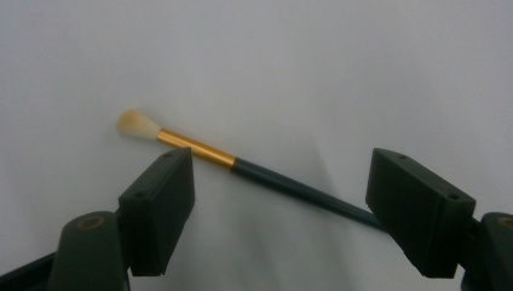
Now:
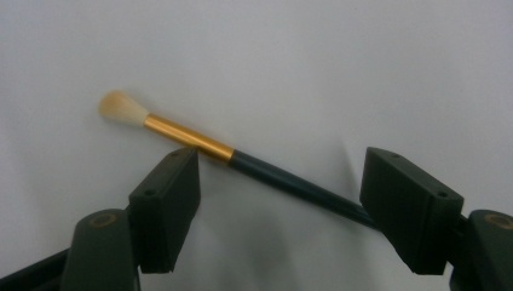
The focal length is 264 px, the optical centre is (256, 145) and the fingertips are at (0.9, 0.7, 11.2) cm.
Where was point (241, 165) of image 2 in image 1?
[243, 171]
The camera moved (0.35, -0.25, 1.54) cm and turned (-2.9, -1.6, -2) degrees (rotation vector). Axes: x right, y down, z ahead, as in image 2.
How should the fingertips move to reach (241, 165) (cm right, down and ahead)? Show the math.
Same point in image 1: (243, 171)
Lens distortion: small
Without the rotation = (243, 171) rotated by (2.9, 1.6, 2) degrees = (250, 157)
Parallax in x = 250 − 241 = 9 px, too small to triangulate
Estimated depth ≈ 10.8 cm
Right of the camera = (x − centre x) × depth / focal length = (241 − 256) × 10.8 / 264 = -0.6 cm
Down from the camera = (y − centre y) × depth / focal length = (165 − 145) × 10.8 / 264 = 0.8 cm
From the fingertips = (right, down, depth) − fingertips = (-0.6, 0.8, 10.8) − (0.9, 0.7, 11.2) = (-1.5, 0.1, -0.4) cm
If I closed now, would that point be between the fingertips? yes
